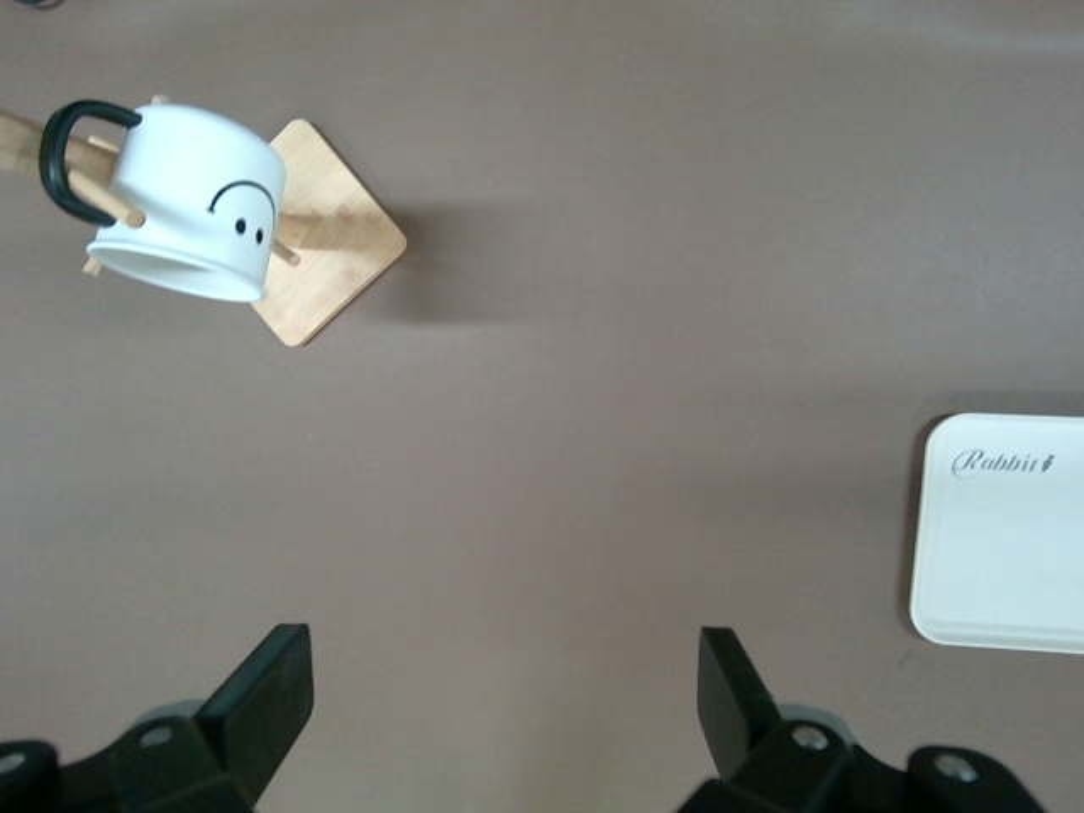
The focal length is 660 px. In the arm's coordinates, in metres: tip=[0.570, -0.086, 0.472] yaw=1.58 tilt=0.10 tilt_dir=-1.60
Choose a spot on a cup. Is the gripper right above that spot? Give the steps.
Cup: at (205, 178)
Where the gripper would land: (587, 435)
Offset right in the image ≈ -0.196 m
Offset up in the image ≈ 0.180 m
Image right, in the arm's axes = (cos(yaw), sin(yaw)) = (cos(1.58), sin(1.58)) = (-0.009, 1.000)
Image up, in the arm's axes = (-sin(yaw), cos(yaw)) = (-1.000, -0.009)
Move = offset right · image right + offset up · image up = -0.196 · (-0.009, 1.000) + 0.180 · (-1.000, -0.009) = (-0.178, -0.198) m
Goal = tip + move = (0.570, -0.086) + (-0.178, -0.198) = (0.392, -0.284) m
Length of the move = √((-0.178)² + (-0.198)²) = 0.266 m
Lined up (within 0.02 m)? 0.266 ≥ 0.02, so no
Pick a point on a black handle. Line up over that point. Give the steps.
Black handle: at (58, 127)
Where the gripper would land: (587, 435)
Offset right in the image ≈ -0.236 m
Offset up in the image ≈ 0.191 m
Image right, in the arm's axes = (cos(yaw), sin(yaw)) = (cos(1.58), sin(1.58)) = (-0.009, 1.000)
Image up, in the arm's axes = (-sin(yaw), cos(yaw)) = (-1.000, -0.009)
Move = offset right · image right + offset up · image up = -0.236 · (-0.009, 1.000) + 0.191 · (-1.000, -0.009) = (-0.189, -0.238) m
Goal = tip + move = (0.570, -0.086) + (-0.189, -0.238) = (0.381, -0.324) m
Length of the move = √((-0.189)² + (-0.238)²) = 0.304 m
Already lined up (within 0.02 m)? 0.304 ≥ 0.02, so no
